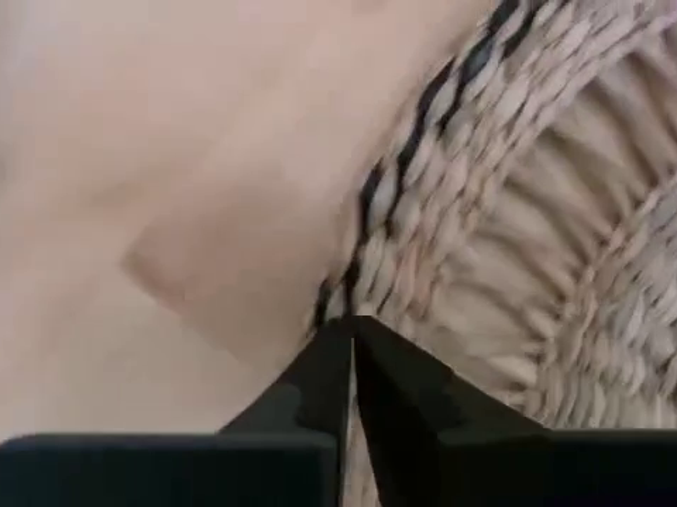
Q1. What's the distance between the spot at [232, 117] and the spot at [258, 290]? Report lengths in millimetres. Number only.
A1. 42

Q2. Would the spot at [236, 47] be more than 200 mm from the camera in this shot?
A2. No

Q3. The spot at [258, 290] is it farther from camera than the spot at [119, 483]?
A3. Yes

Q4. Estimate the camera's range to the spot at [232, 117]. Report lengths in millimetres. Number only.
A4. 108

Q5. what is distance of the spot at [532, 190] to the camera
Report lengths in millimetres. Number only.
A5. 121

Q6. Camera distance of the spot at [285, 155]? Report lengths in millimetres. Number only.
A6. 111

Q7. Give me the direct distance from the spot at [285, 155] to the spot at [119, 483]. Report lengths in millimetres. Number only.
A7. 88

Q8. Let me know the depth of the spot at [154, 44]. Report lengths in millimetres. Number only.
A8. 104

